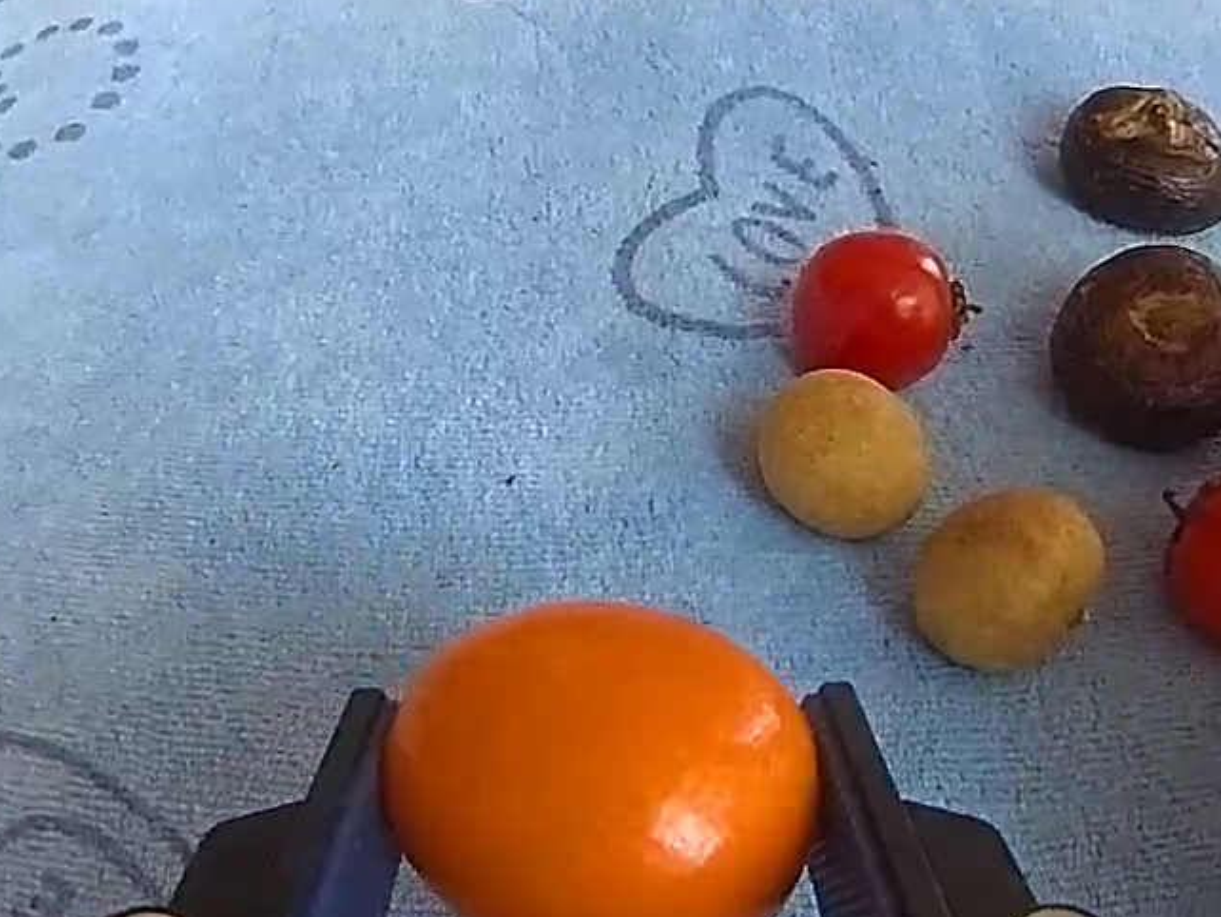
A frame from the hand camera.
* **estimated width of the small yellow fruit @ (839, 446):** 2.7 cm
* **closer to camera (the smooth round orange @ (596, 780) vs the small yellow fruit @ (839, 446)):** the smooth round orange
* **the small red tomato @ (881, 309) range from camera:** 19.4 cm
